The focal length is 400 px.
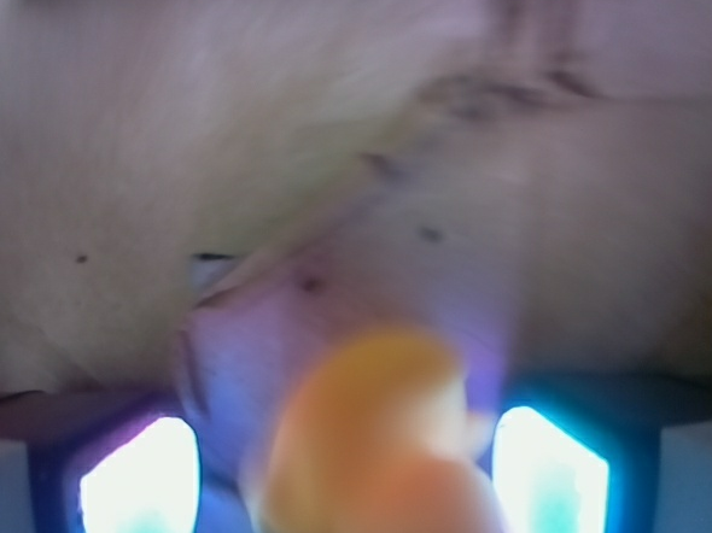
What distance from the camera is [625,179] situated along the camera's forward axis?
66mm

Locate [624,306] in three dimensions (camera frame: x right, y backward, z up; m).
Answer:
(0.048, -0.071, -0.007)

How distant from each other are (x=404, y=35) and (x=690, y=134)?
1.98 inches

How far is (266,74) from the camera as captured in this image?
0.062 meters

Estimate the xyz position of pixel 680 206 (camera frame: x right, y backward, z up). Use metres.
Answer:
(0.056, -0.067, 0.010)

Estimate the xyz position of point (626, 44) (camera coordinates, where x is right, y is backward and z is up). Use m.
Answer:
(0.043, -0.061, 0.035)

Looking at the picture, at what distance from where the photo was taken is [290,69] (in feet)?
0.202

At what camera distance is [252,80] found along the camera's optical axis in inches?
2.43

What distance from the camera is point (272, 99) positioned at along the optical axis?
0.063 meters

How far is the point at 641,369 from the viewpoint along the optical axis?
74mm

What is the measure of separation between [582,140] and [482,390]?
45mm

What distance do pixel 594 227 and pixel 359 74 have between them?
46 millimetres

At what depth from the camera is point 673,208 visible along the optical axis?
0.220ft

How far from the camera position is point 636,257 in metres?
0.069

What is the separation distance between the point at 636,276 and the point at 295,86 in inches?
2.62

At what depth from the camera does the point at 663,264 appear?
7.0 cm
